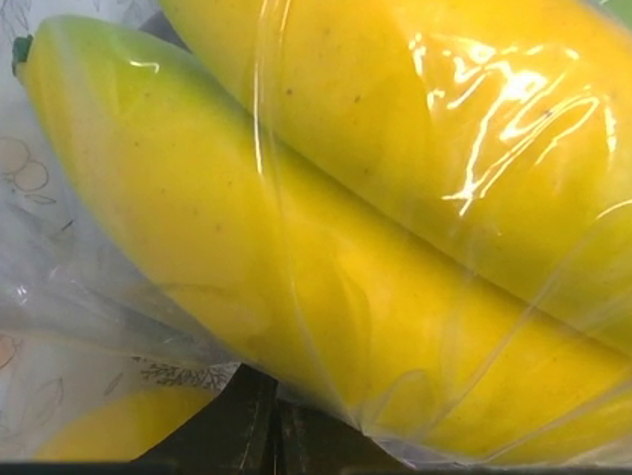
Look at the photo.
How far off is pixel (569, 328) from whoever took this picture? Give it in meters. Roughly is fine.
0.10 meters
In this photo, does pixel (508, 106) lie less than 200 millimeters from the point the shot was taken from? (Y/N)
Y
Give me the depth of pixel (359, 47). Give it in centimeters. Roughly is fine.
8 centimeters
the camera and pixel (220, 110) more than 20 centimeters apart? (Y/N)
N
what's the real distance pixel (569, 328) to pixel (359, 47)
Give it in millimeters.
56 millimeters
